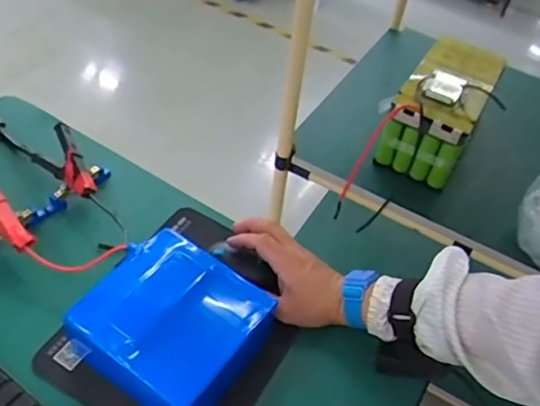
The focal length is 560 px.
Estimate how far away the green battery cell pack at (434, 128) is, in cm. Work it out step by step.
Edges: (477, 47), (396, 172)
Actual size: about 28.8 cm
Size in the image = sqrt((477 - 396)^2 + (172 - 47)^2) = 149 px
Distance from the camera = focal length * actual size / size in the image = 560 * 28.8 / 149 = 108.2 cm
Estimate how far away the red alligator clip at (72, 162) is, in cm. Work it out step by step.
Edges: (32, 155), (84, 197)
Actual size: about 8.1 cm
Size in the image = sqrt((84 - 32)^2 + (197 - 155)^2) = 67 px
Distance from the camera = focal length * actual size / size in the image = 560 * 8.1 / 67 = 67.7 cm
